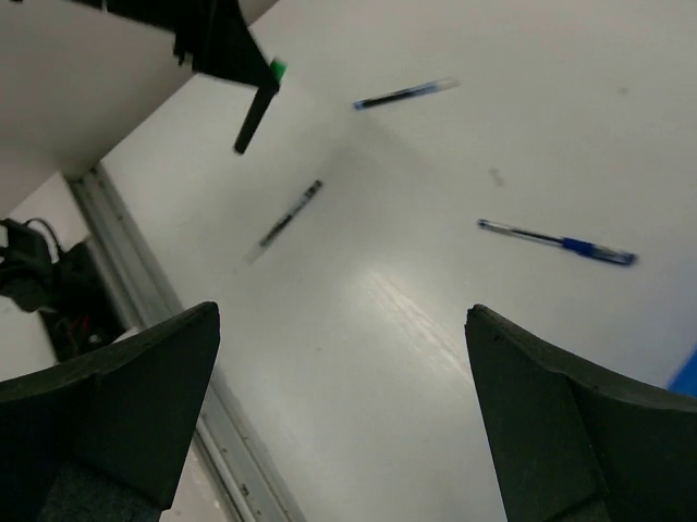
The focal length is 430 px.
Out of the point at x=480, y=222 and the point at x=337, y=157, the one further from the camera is the point at x=337, y=157.
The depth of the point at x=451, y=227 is 47.3 centimeters.
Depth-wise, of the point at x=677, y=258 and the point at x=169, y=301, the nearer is the point at x=677, y=258.
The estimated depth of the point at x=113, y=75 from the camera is 71.2 centimeters.
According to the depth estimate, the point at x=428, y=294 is 45.1 centimeters from the camera.
